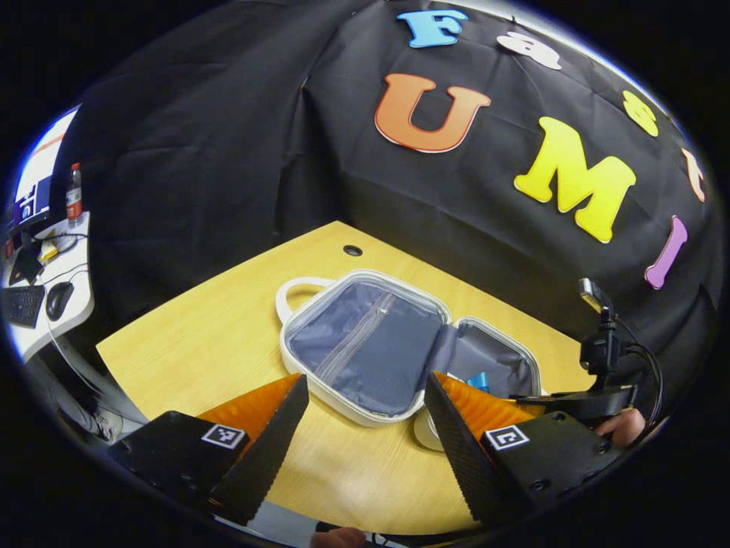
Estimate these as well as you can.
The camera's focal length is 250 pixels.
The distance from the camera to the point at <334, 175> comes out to 666 mm.
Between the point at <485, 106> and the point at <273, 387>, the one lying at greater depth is the point at <485, 106>.
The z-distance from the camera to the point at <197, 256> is 665 mm.
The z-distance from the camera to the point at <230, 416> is 78 mm.
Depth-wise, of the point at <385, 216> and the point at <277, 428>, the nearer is the point at <277, 428>.
